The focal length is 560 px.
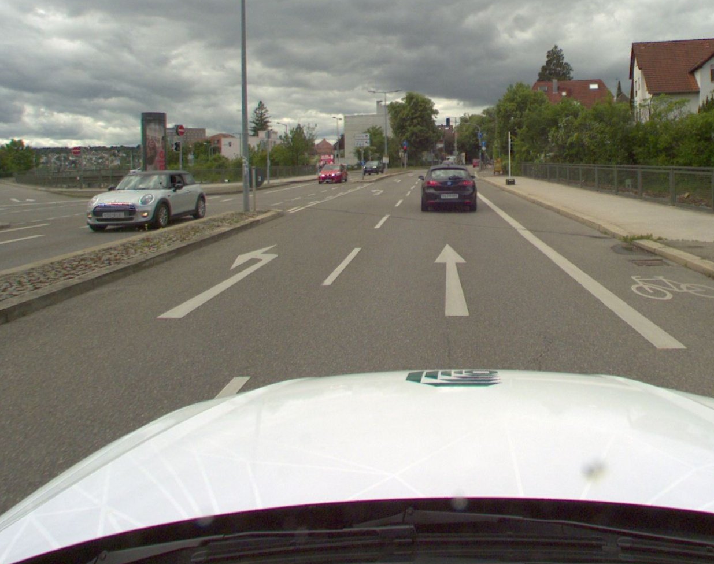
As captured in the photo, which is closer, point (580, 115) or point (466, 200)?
point (466, 200)

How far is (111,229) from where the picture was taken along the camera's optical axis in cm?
1499

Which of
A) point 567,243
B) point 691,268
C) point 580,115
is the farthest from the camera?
point 580,115

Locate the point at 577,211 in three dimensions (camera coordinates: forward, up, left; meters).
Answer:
(14.36, 1.78, -5.94)

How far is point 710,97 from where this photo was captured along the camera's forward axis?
116 feet

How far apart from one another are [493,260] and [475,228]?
163 inches

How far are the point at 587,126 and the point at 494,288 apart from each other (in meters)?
35.8

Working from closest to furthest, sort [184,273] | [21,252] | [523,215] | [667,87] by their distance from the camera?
[184,273] < [21,252] < [523,215] < [667,87]

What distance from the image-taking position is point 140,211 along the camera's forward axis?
14.8 metres

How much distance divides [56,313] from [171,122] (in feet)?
92.8

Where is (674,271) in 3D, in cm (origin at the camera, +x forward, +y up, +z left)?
(718, 8, -430)

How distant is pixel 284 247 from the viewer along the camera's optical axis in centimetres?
1058

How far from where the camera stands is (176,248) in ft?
32.6

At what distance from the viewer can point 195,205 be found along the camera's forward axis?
16747 millimetres

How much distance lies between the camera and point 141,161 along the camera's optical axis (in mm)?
36611

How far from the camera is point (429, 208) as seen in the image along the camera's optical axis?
1766 centimetres

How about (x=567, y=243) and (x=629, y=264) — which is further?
(x=567, y=243)

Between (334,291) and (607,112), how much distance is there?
115 feet

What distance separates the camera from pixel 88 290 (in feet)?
24.5

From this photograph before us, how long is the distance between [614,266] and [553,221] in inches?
236

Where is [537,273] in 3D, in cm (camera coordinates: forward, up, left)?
(738, 9, -243)

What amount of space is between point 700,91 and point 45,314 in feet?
151
